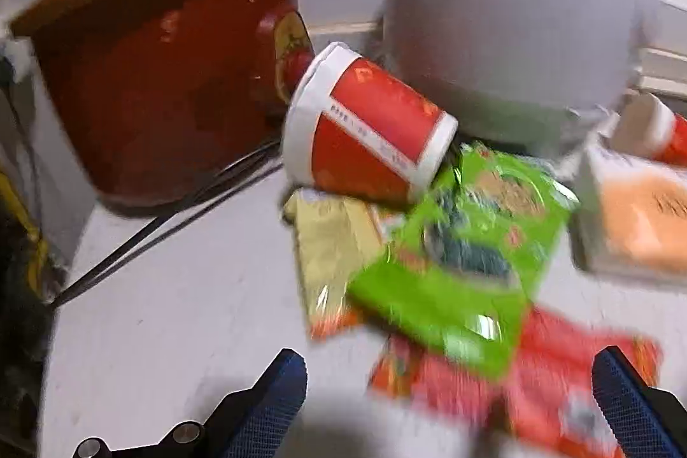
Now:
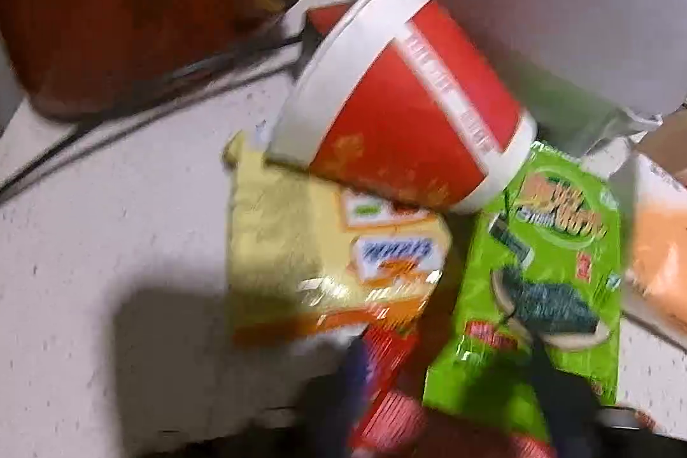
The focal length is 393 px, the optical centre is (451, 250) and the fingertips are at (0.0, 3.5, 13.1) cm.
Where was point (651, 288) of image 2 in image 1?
[631, 248]
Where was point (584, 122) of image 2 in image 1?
[543, 129]
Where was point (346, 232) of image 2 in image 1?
[379, 241]
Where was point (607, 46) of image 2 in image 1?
[532, 66]
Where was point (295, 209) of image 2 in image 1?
[341, 234]
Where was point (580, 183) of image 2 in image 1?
[527, 177]
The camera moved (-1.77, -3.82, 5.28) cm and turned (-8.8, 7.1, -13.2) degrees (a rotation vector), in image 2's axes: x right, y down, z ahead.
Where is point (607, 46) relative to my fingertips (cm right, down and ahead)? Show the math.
In image 1: (532, 66)
Lens distortion: too large to triangulate
Depth by eye ≈ 14.9 cm
Right of the camera ≈ 7.0 cm
Down from the camera ≈ -9.1 cm
Offset = (right, down, depth) - fingertips = (7.0, -9.1, 14.9) - (0.0, 3.5, 13.1) = (7.0, -12.6, 1.8) cm
Would the fingertips close on that exact spot? no
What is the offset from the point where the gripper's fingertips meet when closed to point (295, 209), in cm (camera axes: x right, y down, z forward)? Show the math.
In image 1: (341, 234)
Lens distortion: small
Corrected for the turn = (341, 234) rotated by (8.8, -7.1, 13.2) degrees = (298, 139)
Parallax in y = 139 - 209 = -70 px
Pixels from centre = 139 - 250 = -111 px
Depth = (focal length × move down - pixels from centre × move ahead) / parallax = (393 × (-3.82) - (-111) × 5.28) / (-70) = (-1501.26 - (-586.08)) / (-70) = -915.18 / (-70) = 13.1 cm
Right of the camera ≈ -5.6 cm
Down from the camera ≈ -1.5 cm
Offset = (right, down, depth) - fingertips = (-5.6, -1.5, 13.1) - (0.0, 3.5, 13.1) = (-5.6, -5.0, 0.0) cm
Would the fingertips close on that exact spot? no
